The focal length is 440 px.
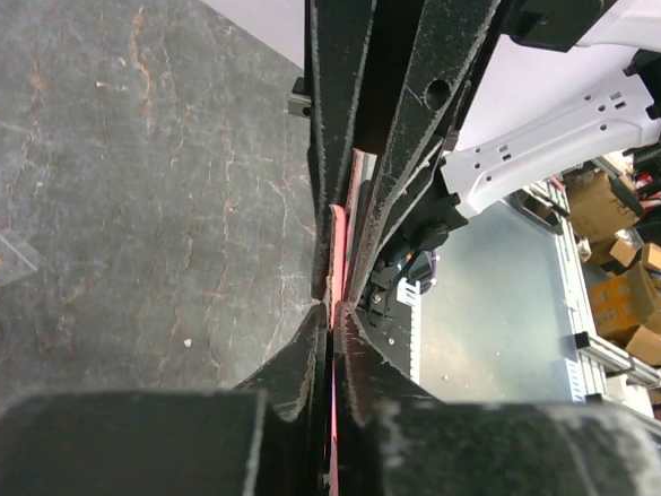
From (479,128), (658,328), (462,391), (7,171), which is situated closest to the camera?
(7,171)

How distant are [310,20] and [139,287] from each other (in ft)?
1.061

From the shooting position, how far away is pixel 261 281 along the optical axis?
475 millimetres

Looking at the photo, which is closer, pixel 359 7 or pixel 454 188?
pixel 359 7

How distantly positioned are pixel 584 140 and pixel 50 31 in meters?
0.543

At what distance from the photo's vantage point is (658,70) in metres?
0.381

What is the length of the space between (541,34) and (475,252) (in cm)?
53.1

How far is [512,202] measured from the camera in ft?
2.892

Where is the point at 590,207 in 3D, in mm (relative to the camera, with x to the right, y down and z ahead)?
(1494, -234, 2513)

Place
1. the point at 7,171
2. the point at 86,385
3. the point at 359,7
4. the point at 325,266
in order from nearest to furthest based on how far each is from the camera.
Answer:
the point at 359,7 → the point at 325,266 → the point at 86,385 → the point at 7,171

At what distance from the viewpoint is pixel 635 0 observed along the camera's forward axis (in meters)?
0.249

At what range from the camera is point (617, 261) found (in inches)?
110.25

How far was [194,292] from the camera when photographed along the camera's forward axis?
0.426 metres

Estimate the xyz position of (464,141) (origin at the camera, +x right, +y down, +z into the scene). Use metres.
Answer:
(0.249, -0.196, 0.817)

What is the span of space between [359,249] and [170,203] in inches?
13.57

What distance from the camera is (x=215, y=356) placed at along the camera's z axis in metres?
0.411

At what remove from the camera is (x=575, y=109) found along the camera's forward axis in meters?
0.418

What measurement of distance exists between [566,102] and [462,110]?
31.6 centimetres

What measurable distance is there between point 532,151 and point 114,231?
16.01 inches

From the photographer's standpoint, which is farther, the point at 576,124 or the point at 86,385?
the point at 576,124

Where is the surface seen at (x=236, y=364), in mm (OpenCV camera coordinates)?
(-89, 110, 420)

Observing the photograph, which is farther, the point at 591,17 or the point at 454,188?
the point at 454,188

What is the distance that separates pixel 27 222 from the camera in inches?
14.52
